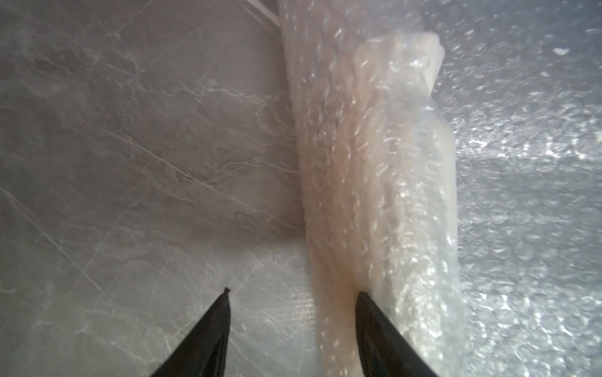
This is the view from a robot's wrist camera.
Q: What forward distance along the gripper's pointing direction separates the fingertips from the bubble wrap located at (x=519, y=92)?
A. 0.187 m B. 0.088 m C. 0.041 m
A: B
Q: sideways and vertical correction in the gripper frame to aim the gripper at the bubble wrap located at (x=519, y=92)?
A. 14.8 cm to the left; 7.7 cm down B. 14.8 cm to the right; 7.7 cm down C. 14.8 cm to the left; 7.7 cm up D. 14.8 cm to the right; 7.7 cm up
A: D
